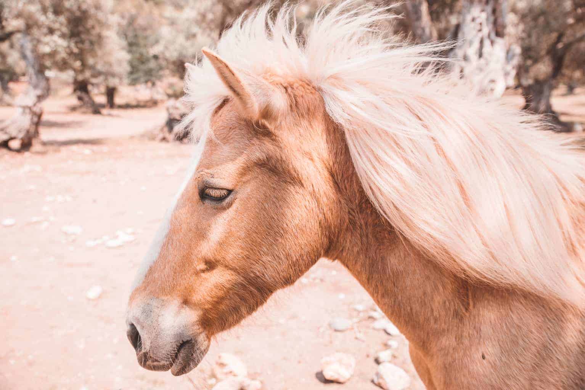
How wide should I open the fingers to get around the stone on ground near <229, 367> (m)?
Around 0.09 metres
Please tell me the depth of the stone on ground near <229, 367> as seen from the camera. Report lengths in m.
Around 1.33 metres
